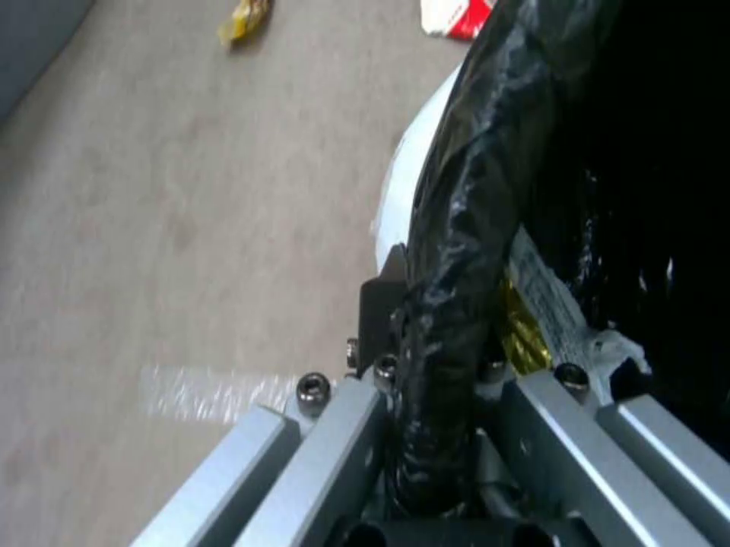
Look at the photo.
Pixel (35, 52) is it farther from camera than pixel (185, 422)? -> yes
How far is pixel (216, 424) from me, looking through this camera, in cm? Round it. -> 44cm
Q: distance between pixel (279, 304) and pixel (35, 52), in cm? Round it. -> 63cm
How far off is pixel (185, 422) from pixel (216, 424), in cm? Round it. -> 4cm
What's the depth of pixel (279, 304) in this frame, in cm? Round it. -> 49cm
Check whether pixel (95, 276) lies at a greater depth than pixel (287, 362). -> yes
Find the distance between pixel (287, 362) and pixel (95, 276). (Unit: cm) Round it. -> 32cm
